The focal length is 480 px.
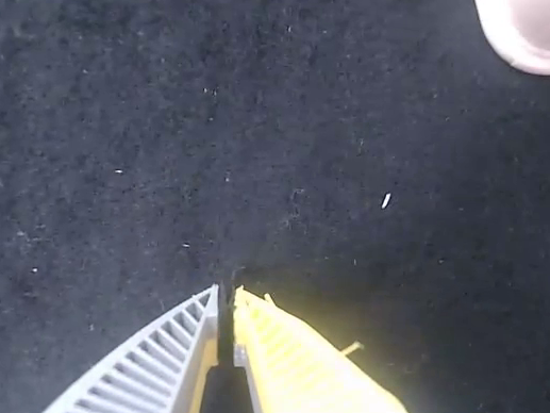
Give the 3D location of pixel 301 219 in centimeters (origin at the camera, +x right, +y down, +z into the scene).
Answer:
(0.8, 0.4, 14.0)

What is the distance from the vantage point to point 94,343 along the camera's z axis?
0.446ft

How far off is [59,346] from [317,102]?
10.2cm

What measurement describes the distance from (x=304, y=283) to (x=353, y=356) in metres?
0.024

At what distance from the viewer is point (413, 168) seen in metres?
0.141

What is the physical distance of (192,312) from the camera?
0.115 m

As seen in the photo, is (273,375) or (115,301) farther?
(115,301)

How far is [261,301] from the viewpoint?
0.395 feet

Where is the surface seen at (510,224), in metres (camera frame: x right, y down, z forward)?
(0.067, 0.005, 0.140)

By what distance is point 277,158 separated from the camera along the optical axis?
0.464 ft

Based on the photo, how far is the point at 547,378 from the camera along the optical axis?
136 millimetres

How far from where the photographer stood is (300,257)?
0.454 ft

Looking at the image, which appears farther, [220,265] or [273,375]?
[220,265]

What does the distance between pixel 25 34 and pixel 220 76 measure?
59mm

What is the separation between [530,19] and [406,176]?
2.15 inches

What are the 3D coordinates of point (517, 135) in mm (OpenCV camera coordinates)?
(70, -20, 142)

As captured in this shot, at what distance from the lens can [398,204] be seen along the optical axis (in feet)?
0.460

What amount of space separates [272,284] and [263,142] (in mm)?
42

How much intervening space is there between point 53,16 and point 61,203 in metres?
0.056

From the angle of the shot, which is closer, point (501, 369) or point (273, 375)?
point (273, 375)

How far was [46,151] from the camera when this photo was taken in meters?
0.140
